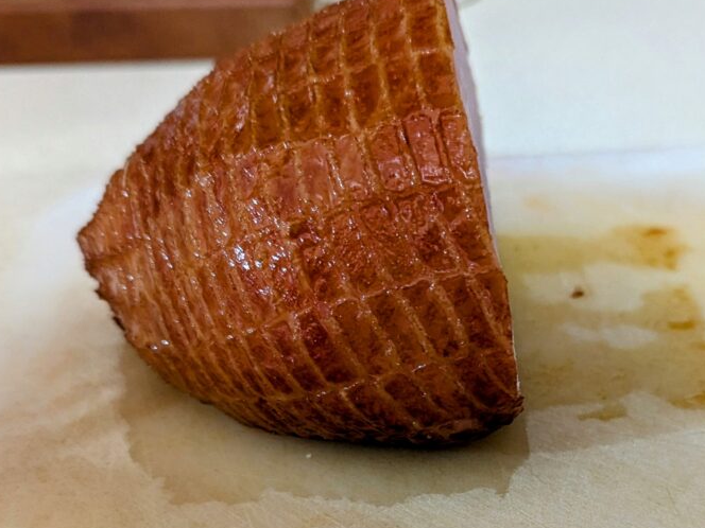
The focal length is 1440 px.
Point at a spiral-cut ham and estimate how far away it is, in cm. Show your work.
Pixel: (321, 232)
Edge pixels: (317, 435), (327, 7)
Size in pixels = √((327 − 317)² + (435 − 7)²) = 428 px
Actual size ≈ 12.0 cm
Distance from the camera = focal length × actual size / size in pixels = 1440 × 12.0 / 428 = 40.4 cm
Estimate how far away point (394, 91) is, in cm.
39.7
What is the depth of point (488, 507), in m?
0.41
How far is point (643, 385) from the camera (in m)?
0.45
